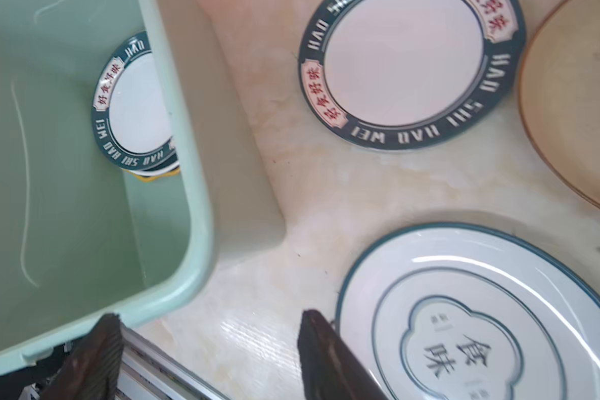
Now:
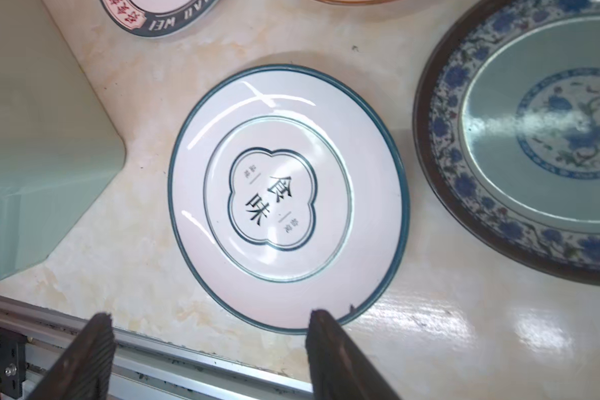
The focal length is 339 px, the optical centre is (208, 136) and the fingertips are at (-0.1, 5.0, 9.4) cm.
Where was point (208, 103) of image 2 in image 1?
[409, 236]
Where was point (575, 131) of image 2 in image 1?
out of view
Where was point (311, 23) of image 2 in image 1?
[549, 202]
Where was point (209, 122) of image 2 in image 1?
[404, 255]
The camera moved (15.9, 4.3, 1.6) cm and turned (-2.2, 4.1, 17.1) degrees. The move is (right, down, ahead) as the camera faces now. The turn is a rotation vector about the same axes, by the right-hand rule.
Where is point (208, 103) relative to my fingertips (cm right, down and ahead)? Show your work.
In image 1: (409, 236)
Lens distortion: small
With the camera's turn undone = (409, 236) rotated by (2.2, -4.1, -17.1) degrees = (394, 162)
Parallax in x = 394 − 208 = 186 px
Pixels from centre = 394 − 208 = 186 px
Depth = (focal length × move right − pixels from centre × move ahead) / parallax = (339 × 15.9 − 186 × 1.6) / 186 = (5390.1 − 297.6) / 186 = 5092.5 / 186 = 27.4 cm
Right of the camera ≈ 0.0 cm
Down from the camera ≈ -2.5 cm
Offset = (right, down, depth) − fingertips = (0.0, -2.5, 27.4) − (-0.1, 5.0, 9.4) = (0.1, -7.5, 18.0) cm
Between the fingers? no
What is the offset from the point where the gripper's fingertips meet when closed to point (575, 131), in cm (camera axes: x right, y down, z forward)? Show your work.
In image 1: out of view, so can't triangulate
Estimated depth ≈ 17.8 cm
Right of the camera = (x − centre x) × depth / focal length = (575 − 208) × 17.8 / 339 = 19.3 cm
Down from the camera = (y − centre y) × depth / focal length = (131 − 136) × 17.8 / 339 = -0.3 cm
Offset = (right, down, depth) − fingertips = (19.3, -0.3, 17.8) − (-0.1, 5.0, 9.4) = (19.4, -5.3, 8.4) cm
Between the fingers? no
